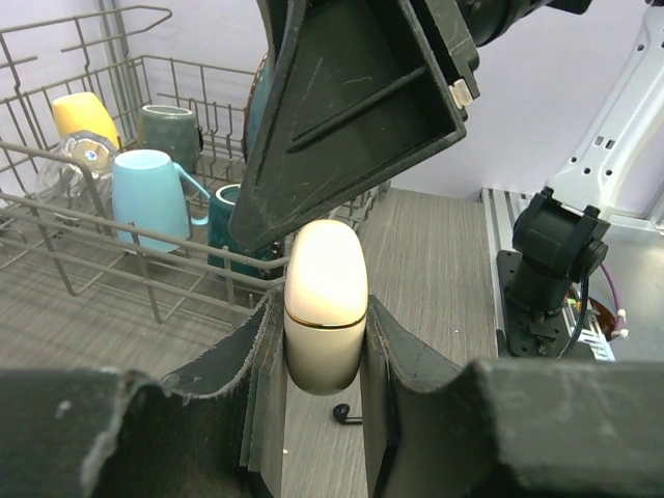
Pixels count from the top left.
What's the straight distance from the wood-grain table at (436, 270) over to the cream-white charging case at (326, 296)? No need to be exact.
0.48 metres
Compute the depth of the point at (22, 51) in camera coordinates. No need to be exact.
0.59 metres
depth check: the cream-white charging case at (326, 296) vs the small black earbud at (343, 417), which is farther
the small black earbud
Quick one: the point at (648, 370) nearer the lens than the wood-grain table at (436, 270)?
yes
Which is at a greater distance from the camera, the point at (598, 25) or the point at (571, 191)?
the point at (598, 25)
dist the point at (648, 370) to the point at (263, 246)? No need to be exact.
0.11 metres
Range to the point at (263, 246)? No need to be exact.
0.13 metres
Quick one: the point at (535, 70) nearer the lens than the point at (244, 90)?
yes
